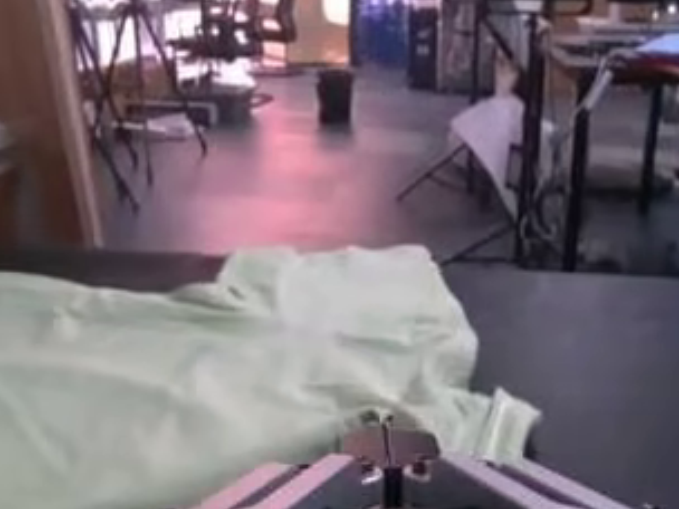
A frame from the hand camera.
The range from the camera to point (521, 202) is 91in.
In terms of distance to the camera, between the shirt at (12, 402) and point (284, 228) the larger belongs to point (284, 228).
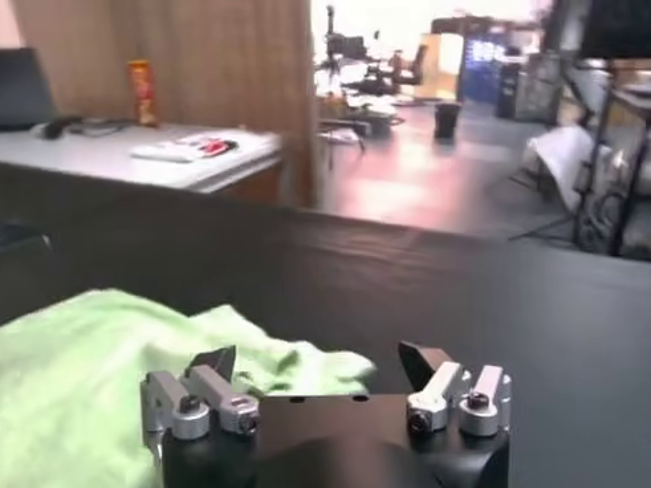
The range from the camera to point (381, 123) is 215in.
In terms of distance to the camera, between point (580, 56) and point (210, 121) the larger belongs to point (580, 56).
